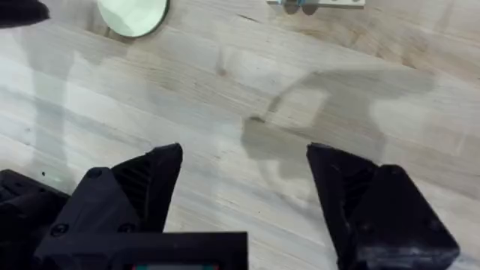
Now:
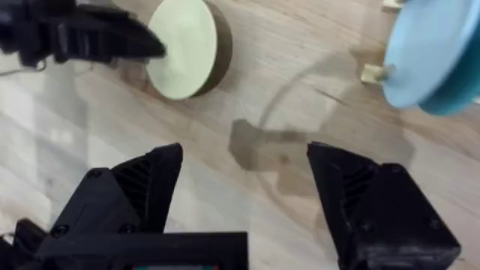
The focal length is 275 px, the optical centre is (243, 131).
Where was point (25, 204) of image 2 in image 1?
[6, 156]
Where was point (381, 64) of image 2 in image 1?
out of view
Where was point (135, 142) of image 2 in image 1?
[103, 79]
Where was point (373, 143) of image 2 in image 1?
[281, 49]
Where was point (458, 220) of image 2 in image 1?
[343, 94]
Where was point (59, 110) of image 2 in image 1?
[33, 64]
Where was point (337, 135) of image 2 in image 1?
[256, 47]
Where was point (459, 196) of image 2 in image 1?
[341, 77]
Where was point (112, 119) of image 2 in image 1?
[81, 64]
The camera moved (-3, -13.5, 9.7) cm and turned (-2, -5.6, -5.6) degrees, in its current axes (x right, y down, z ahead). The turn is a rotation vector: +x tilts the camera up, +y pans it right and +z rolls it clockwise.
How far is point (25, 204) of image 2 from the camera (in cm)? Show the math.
Match in image 1: (6, 156)
Lens distortion: small
With the camera's turn undone = (6, 156) rotated by (2, 5.6, 5.6) degrees = (49, 125)
Shift in y = 125 - 204 = -79 px
Pixels from centre = 125 - 131 = -6 px
Depth = (focal length * move down - pixels from centre * move ahead) / shift = (275 * (-13.5) - (-6) * 9.7) / (-79) = (-3712.5 - (-58.2)) / (-79) = -3654.3 / (-79) = 46.3 cm
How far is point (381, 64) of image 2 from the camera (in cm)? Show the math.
Match in image 1: out of view, so can't triangulate
Depth: about 26.8 cm
